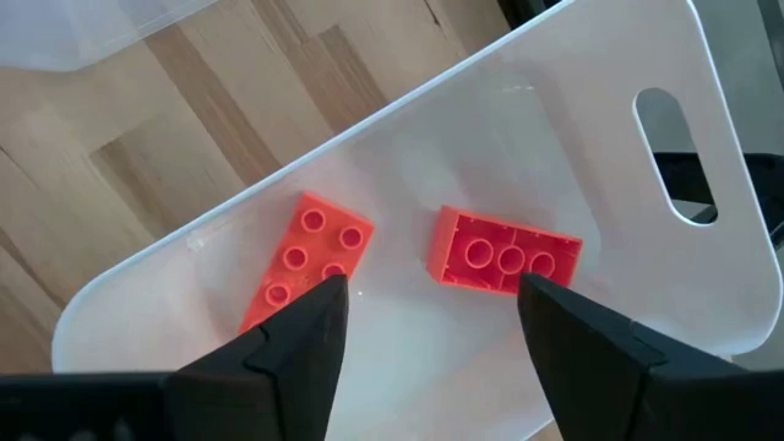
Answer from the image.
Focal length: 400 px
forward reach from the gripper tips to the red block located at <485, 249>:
6.6 centimeters
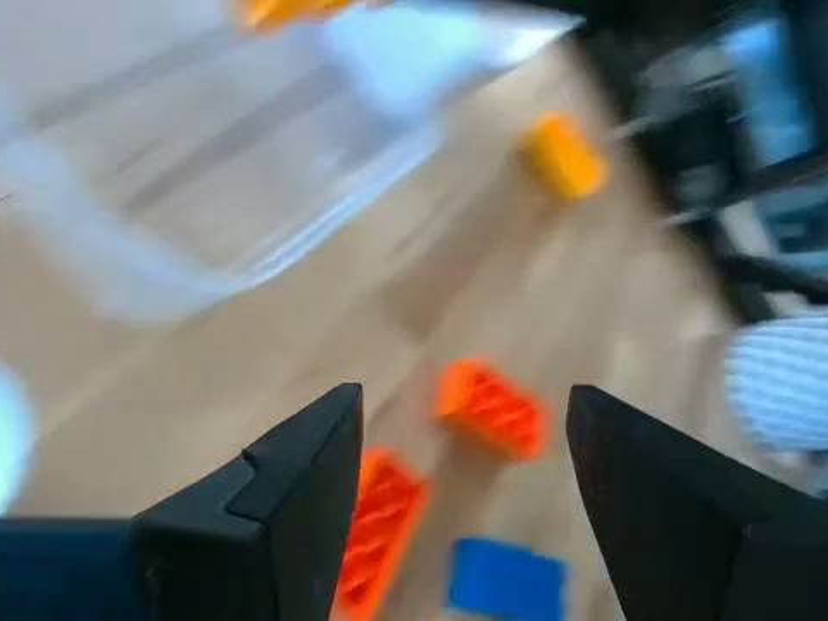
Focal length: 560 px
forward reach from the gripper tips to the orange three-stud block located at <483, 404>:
16.2 centimeters
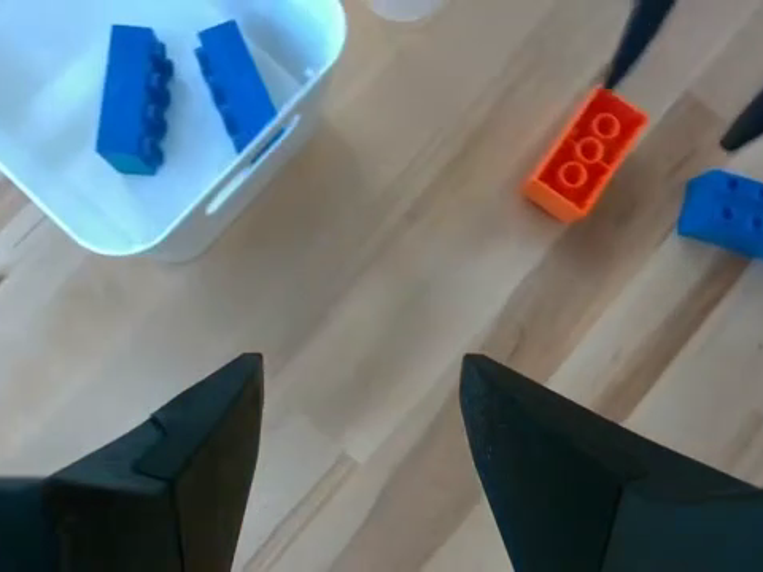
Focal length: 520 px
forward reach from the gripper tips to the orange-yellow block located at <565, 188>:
16.5 centimeters
